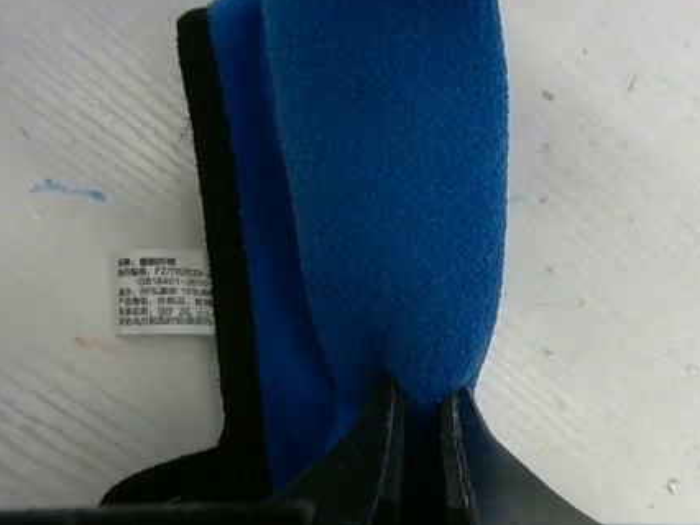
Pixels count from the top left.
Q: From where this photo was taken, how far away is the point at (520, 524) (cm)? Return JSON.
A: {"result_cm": 6.9}
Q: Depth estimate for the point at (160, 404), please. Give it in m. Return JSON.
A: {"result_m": 0.162}
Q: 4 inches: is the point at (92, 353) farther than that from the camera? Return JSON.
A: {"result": true}
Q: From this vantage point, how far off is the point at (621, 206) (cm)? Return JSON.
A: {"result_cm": 19.0}
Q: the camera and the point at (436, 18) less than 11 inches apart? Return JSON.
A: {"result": true}
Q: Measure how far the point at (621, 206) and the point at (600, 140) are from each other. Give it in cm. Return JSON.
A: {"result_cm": 2.1}
